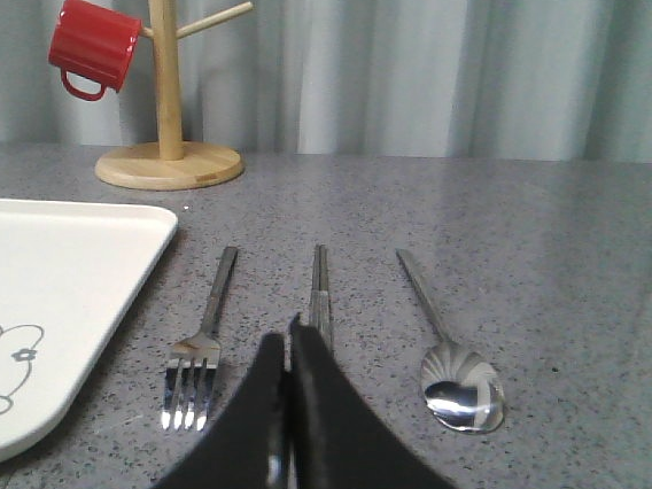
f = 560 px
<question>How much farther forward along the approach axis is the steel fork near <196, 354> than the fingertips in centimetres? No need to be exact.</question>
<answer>13cm.</answer>
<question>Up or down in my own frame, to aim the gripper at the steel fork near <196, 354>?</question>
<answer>Down.</answer>
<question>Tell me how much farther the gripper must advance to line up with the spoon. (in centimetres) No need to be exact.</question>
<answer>12cm.</answer>
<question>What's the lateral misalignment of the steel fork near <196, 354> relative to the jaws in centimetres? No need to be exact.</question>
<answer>Left 4cm.</answer>
